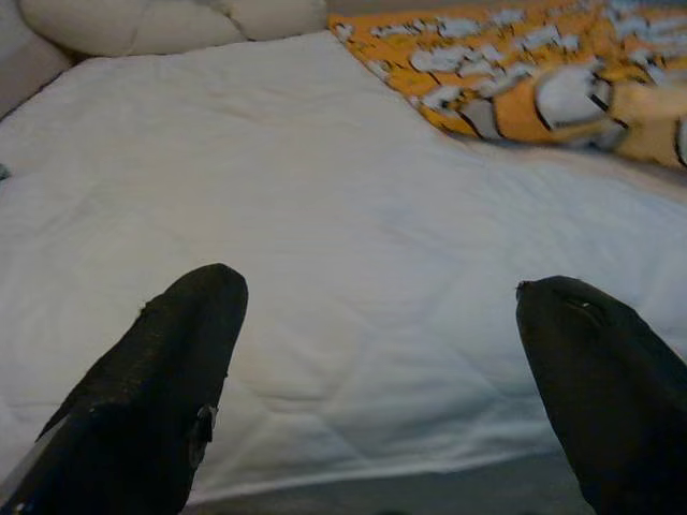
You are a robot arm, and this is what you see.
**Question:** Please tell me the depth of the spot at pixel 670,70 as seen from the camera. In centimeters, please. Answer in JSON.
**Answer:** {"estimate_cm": 73.9}

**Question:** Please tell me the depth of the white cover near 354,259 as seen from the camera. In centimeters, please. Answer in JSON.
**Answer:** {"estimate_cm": 42.4}

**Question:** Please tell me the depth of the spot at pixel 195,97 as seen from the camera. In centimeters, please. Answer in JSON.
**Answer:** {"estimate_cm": 83.4}

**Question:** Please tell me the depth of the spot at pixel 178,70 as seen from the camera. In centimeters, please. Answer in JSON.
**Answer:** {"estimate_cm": 97.5}

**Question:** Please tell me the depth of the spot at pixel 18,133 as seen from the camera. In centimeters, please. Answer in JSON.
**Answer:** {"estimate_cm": 73.9}

